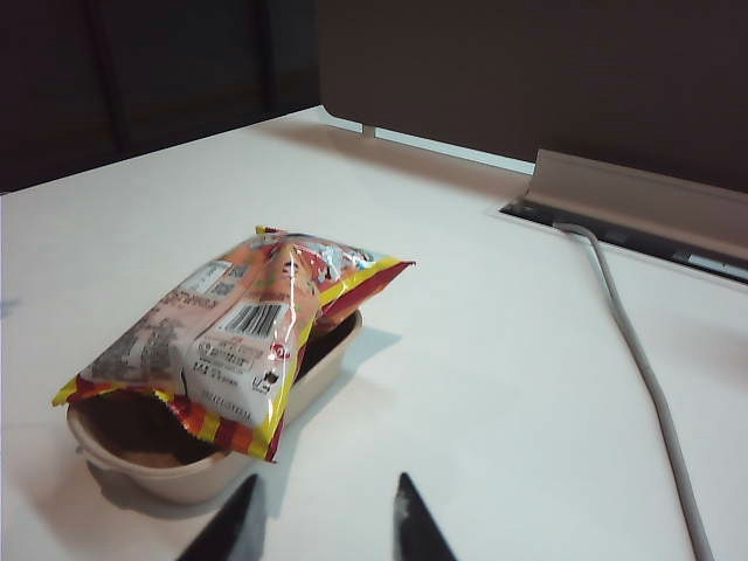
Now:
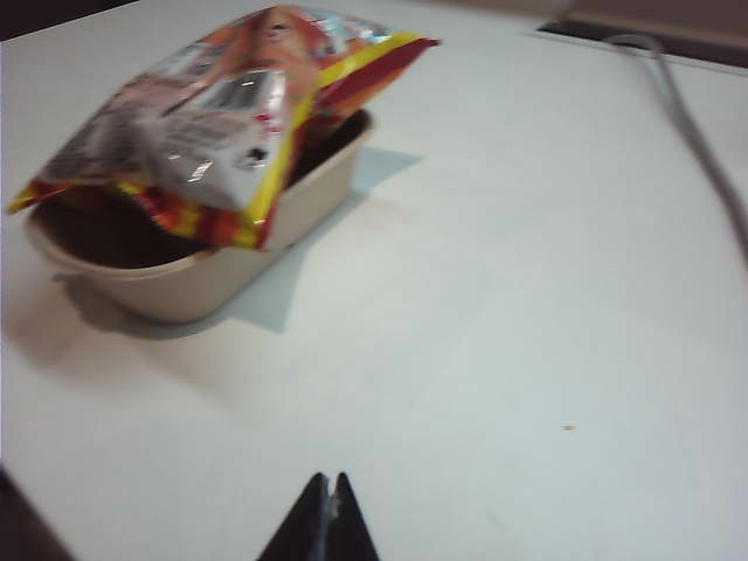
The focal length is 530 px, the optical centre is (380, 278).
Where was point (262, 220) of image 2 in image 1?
[272, 436]
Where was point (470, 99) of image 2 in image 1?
[441, 279]
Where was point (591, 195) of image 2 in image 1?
[540, 382]
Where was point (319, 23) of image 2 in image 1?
[322, 255]
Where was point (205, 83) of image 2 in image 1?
[229, 304]
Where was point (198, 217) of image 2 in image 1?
[218, 425]
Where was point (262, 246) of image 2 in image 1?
[272, 458]
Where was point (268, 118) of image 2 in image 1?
[280, 347]
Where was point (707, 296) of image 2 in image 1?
[632, 487]
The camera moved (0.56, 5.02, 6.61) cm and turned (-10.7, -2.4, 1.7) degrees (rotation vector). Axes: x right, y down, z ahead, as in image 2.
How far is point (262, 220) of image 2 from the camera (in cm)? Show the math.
Same point in image 1: (272, 436)
Lens distortion: small
With the camera's turn undone = (272, 436) rotated by (10.7, 2.4, -1.7) degrees = (302, 335)
Shift in y = 335 − 220 = 115 px
Pixels from centre = 335 − 278 = 57 px
Depth = (focal length × move down − pixels from centre × move ahead) ÷ shift = (530 × 5.02 − 57 × 6.61) ÷ 115 = (2660.6 − 376.77) ÷ 115 = 2283.83 ÷ 115 = 19.9 cm
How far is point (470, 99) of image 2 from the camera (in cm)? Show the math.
Same point in image 1: (441, 279)
Lens distortion: small
With the camera's turn undone = (441, 279) rotated by (10.7, 2.4, -1.7) degrees = (463, 176)
Shift in y = 176 − 99 = 77 px
Pixels from centre = 176 − 278 = -102 px
Depth = (focal length × move down − pixels from centre × move ahead) ÷ shift = (530 × 5.02 − (-102) × 6.61) ÷ 77 = (2660.6 − (-674.22)) ÷ 77 = 3334.82 ÷ 77 = 43.3 cm
